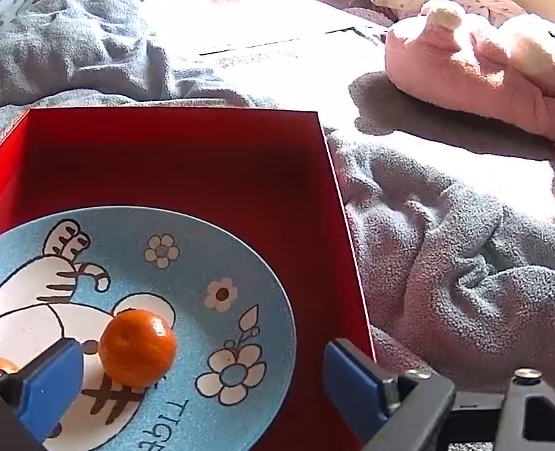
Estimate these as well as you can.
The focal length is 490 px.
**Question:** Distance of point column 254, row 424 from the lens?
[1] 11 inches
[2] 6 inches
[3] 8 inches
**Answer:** 3

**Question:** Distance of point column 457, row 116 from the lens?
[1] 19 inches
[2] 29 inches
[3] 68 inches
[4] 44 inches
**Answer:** 2

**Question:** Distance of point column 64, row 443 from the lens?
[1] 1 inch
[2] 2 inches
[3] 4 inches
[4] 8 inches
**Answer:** 4

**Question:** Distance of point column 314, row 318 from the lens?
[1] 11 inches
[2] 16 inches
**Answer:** 1

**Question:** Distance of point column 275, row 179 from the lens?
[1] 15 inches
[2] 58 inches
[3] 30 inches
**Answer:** 1

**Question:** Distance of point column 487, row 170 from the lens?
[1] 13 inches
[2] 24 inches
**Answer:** 2

